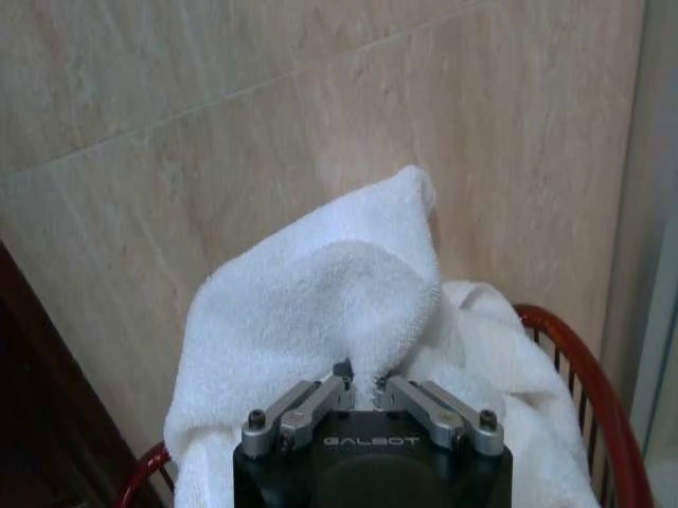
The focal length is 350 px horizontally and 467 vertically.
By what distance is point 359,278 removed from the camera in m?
0.195

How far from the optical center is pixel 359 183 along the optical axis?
260mm

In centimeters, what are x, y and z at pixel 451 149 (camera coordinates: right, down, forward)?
(8.1, -6.2, 25.8)

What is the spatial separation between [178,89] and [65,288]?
6.07 inches

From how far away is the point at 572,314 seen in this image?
0.322 m

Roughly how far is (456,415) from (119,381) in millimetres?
297

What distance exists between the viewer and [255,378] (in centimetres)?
19.5

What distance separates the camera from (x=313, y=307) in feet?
0.652

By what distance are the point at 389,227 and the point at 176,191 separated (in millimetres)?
156

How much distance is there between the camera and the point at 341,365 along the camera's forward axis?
193 millimetres

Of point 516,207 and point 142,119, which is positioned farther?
point 516,207

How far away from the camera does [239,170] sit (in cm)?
24.9

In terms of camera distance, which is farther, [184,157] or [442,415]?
[184,157]

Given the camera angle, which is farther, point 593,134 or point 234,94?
point 593,134

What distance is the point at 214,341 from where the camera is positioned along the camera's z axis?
20.5 centimetres

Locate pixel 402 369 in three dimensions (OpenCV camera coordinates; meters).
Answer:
(0.033, 0.046, 0.193)

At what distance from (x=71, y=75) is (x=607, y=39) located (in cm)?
36.2

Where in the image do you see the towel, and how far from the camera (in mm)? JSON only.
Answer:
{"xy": [328, 318], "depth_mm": 198}
